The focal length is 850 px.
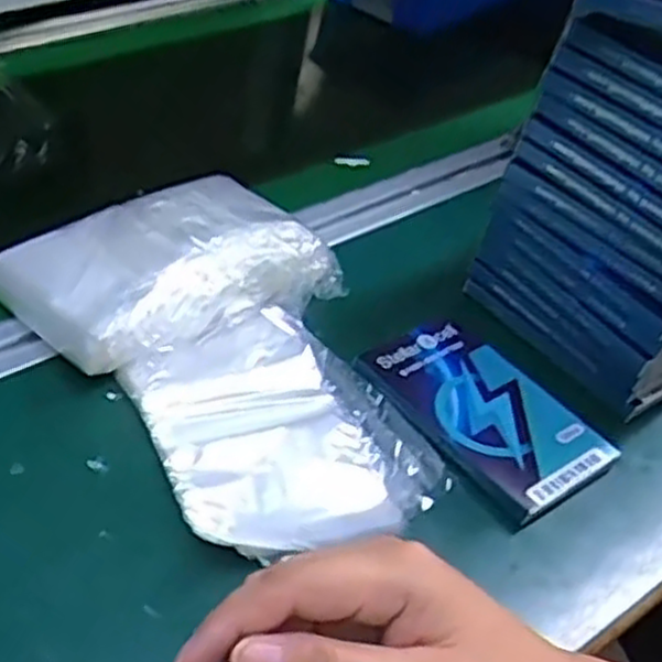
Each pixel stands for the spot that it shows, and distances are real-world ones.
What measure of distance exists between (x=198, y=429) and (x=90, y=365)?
0.068m

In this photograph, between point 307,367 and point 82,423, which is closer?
point 82,423

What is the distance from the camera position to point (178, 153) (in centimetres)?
89.9

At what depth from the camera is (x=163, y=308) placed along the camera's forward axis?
0.475m

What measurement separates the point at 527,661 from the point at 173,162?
28.50 inches

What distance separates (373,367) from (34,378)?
195 mm

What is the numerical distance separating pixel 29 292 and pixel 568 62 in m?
0.317

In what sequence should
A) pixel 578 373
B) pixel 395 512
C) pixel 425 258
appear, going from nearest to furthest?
pixel 395 512
pixel 578 373
pixel 425 258

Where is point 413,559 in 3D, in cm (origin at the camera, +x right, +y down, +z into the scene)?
(2.6, 7.3, 27.2)

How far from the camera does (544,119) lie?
1.697 feet

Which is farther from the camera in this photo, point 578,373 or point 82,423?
point 578,373

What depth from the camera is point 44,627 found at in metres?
0.362

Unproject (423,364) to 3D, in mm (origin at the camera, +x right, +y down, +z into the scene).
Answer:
(53, 21, 516)

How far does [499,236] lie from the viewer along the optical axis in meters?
0.560

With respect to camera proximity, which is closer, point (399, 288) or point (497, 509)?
point (497, 509)

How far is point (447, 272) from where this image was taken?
0.596 metres

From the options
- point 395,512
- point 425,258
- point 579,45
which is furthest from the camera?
point 425,258

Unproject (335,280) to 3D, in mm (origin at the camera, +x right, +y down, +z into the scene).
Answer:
(1, -30, 544)

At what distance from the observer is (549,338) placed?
1.816 feet

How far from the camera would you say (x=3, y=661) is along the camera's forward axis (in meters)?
0.346

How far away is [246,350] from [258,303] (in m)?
0.032

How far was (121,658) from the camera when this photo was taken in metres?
0.356
